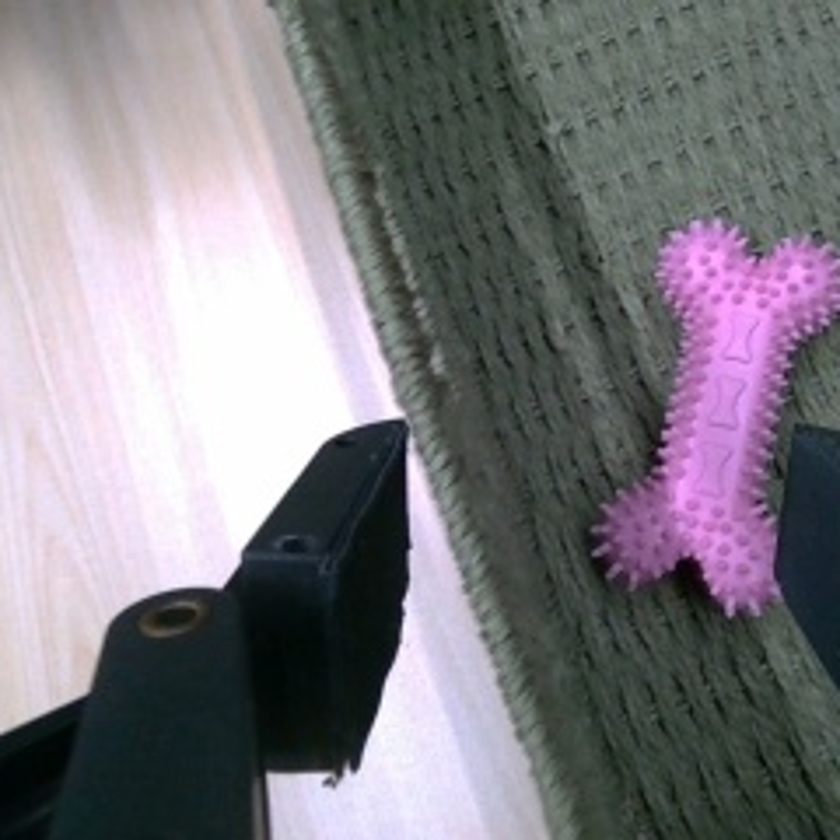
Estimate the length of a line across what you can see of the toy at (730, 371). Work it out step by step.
Real size ≈ 9.4 cm
Edge pixels: (688, 558), (757, 257)
Size in pixels = √((757 − 688)² + (558 − 257)²) = 309 px
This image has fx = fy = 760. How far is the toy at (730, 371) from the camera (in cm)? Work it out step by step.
Distance from the camera = focal length × real size / size in pixels = 760 × 9.4 / 309 = 23.1 cm
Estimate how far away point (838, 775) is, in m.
0.225
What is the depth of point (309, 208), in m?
0.298
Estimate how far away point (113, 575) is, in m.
0.280
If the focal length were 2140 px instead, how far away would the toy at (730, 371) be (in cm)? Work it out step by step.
Distance from the camera = focal length × real size / size in pixels = 2140 × 9.4 / 309 = 65.1 cm
